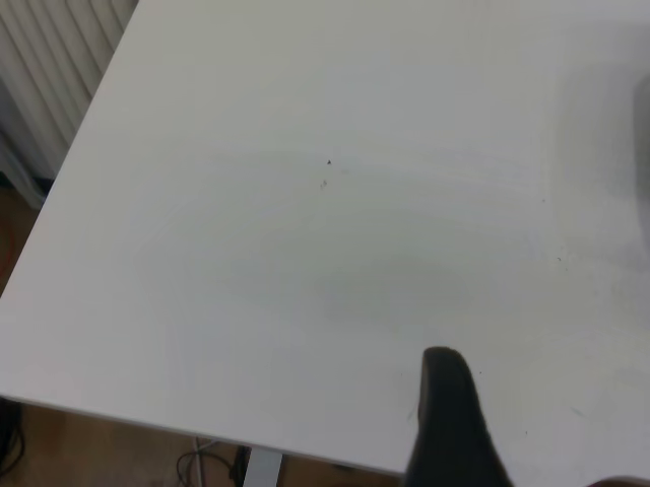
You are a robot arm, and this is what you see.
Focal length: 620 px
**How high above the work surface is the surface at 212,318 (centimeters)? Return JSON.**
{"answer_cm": 0.0}

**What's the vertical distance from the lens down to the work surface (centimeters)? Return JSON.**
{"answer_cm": 41.2}

